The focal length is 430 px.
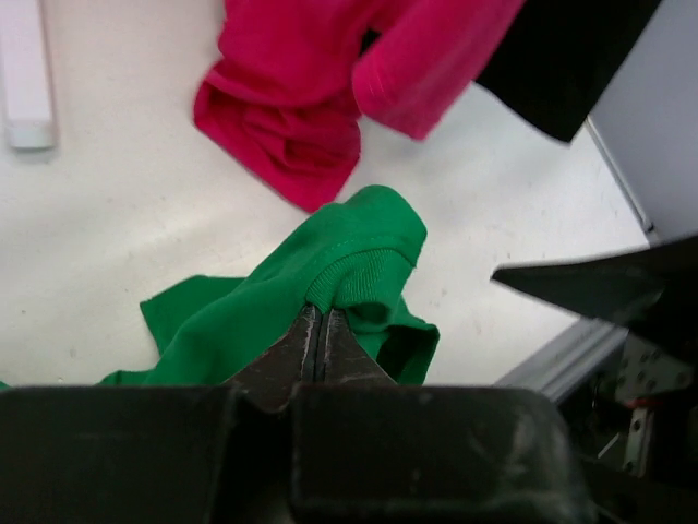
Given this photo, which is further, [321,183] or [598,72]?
[321,183]

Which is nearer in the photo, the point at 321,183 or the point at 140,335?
the point at 140,335

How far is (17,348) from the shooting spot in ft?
0.992

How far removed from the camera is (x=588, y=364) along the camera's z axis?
486mm

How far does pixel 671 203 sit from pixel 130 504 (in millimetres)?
741

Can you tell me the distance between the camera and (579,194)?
0.544 m

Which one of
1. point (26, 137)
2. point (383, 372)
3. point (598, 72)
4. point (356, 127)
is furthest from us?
point (356, 127)

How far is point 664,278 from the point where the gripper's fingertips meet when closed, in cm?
14.8

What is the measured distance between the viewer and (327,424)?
1.33 inches

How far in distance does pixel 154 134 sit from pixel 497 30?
28.4 centimetres

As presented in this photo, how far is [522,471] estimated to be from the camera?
31mm

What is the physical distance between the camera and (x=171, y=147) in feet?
1.225

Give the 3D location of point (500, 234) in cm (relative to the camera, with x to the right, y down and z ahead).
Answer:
(18.0, -3.6, 48.2)

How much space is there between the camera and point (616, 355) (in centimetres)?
50.0

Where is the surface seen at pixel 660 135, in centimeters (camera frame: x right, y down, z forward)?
(42.9, -17.4, 56.8)

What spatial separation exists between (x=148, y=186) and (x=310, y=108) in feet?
0.503

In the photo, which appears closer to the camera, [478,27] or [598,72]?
[478,27]

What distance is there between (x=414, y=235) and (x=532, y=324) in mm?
377

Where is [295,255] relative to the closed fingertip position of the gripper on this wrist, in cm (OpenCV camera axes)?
(-1.2, -2.0, 1.1)

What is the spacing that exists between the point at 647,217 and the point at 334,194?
48.6 cm

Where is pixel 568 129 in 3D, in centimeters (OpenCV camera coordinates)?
(15.6, -9.3, 29.0)

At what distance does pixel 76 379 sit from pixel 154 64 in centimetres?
27.6

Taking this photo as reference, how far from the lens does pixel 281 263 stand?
16.7cm

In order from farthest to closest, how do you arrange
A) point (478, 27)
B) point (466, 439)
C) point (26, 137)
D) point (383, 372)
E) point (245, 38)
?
point (245, 38), point (26, 137), point (478, 27), point (383, 372), point (466, 439)

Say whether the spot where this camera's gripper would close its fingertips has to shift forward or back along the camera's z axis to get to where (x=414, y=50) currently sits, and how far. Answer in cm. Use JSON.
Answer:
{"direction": "forward", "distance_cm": 8.7}

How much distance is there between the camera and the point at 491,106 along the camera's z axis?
0.523 metres

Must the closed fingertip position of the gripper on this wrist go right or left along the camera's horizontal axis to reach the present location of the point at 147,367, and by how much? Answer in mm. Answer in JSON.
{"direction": "left", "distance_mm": 143}
